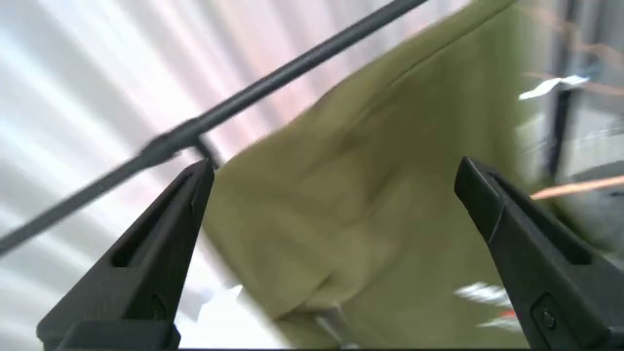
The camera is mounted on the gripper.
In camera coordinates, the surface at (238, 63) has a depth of 102.1 cm.
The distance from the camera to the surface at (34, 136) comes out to 88.5 cm.
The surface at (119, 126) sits 96.8 cm from the camera.
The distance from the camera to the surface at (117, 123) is 96.3 cm.
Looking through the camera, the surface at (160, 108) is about 100.2 cm away.
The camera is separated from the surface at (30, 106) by 84.9 cm.
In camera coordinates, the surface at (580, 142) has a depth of 95.6 cm.
